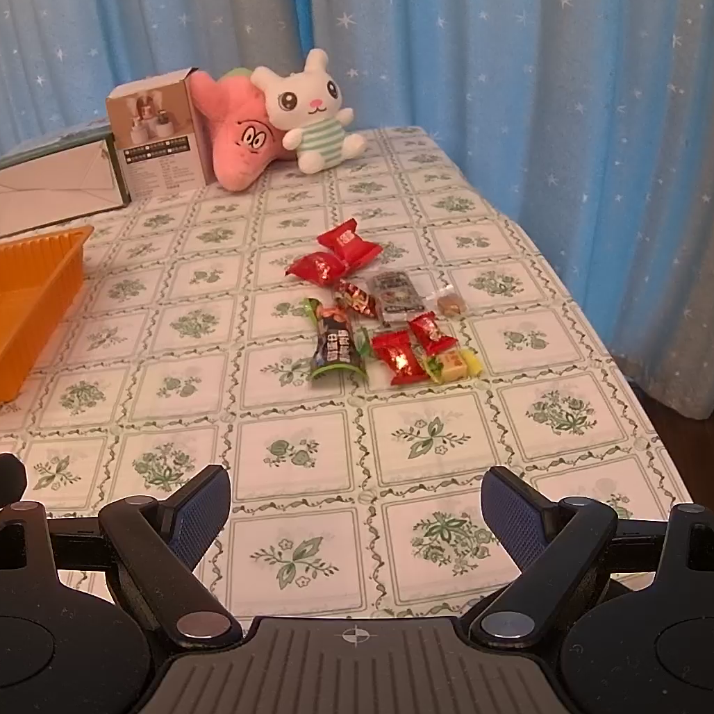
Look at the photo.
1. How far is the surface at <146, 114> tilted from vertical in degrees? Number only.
3
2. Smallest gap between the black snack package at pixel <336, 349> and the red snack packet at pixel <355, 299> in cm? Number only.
1.0
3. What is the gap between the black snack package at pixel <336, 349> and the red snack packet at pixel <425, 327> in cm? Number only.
4.8
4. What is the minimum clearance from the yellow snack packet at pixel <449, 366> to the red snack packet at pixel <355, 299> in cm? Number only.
8.1
